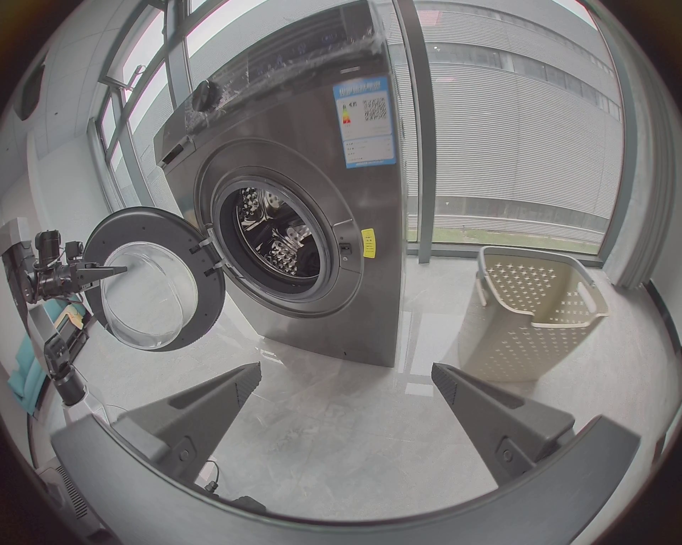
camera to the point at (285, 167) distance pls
10.4 inches or so.
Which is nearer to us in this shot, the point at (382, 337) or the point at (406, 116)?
The point at (382, 337) is in front.
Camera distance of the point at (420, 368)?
Estimated at 21.7 inches.
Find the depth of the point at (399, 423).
I'd say 16.8 inches.
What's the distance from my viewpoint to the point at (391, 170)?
Approximately 8.6 inches.
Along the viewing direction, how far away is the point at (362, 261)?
13.0 inches from the camera.
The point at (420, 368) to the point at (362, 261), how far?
18.6 inches or so.
